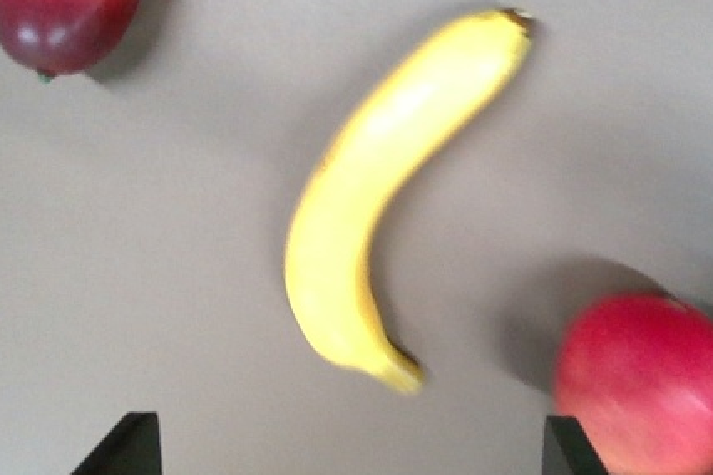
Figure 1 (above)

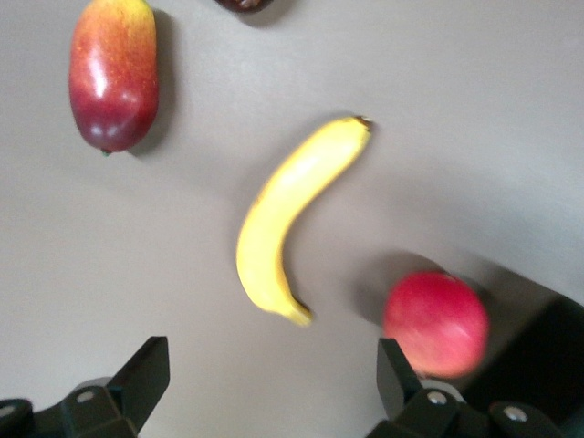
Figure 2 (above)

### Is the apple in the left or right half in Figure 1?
Right.

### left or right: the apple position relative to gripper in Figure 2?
Right.

